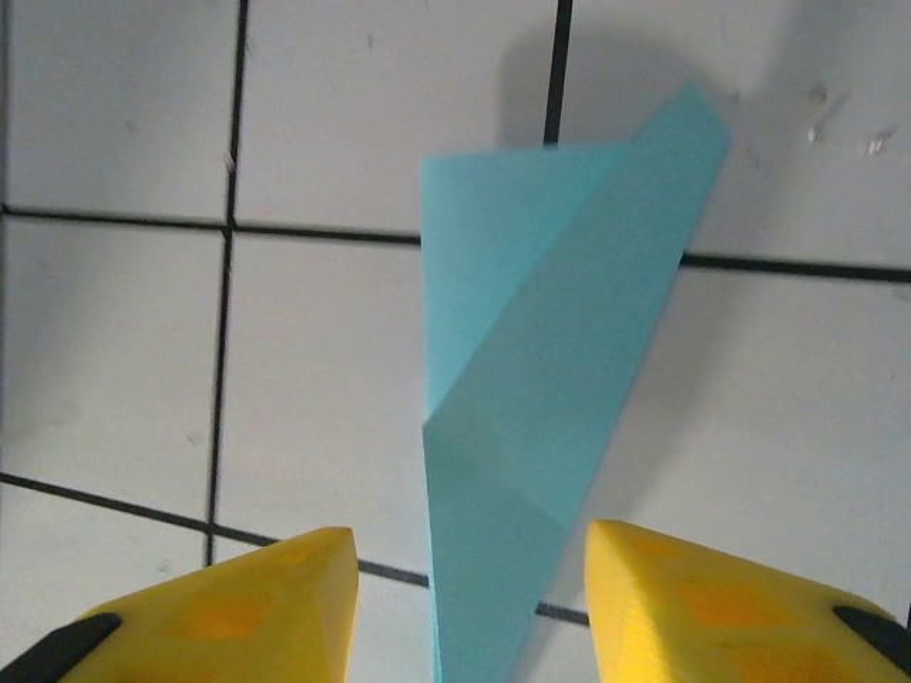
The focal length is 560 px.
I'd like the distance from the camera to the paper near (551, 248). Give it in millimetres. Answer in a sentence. Seen from the camera, the paper lies at a depth of 150mm.
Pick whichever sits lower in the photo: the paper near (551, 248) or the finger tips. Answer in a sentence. The finger tips are lower in the photo.
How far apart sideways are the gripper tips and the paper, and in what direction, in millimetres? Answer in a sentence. Compared with the fingertips, the paper sits off to the side by 23mm right.
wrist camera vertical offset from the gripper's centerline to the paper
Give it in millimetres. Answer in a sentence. To line the gripper up with the paper in its own frame, it must move 29mm up.
